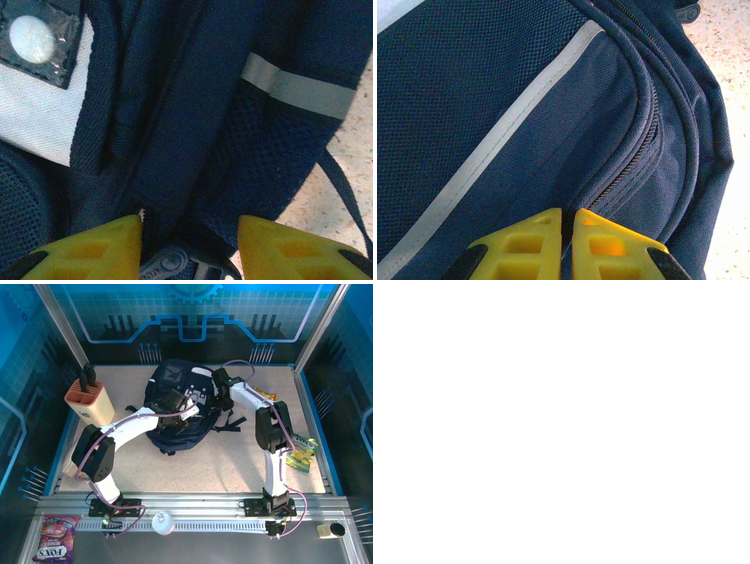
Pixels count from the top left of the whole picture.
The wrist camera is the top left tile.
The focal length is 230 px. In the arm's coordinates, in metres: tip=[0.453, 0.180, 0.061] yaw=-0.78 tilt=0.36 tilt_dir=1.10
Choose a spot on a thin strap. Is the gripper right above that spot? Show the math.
Thin strap: at (344, 186)
Where the gripper would land: (192, 220)
Gap right in the image: about 0.080 m
Gap up in the image: about 0.006 m
Image right, in the arm's axes = (cos(yaw), sin(yaw)) = (cos(-0.78), sin(-0.78)) = (0.711, -0.703)
Image up, in the arm's axes = (-sin(yaw), cos(yaw)) = (0.703, 0.711)
Move = gap right * image right + gap up * image up = 0.080 * (0.711, -0.703) + 0.006 * (0.703, 0.711) = (0.061, -0.052) m
New position = tip + move = (0.453, 0.180) + (0.061, -0.052) = (0.514, 0.128) m
Length of the move = sqrt(0.061^2 + (-0.052)^2) = 0.080 m
Lined up (within 0.02 m)? 0.080 >= 0.02, so no
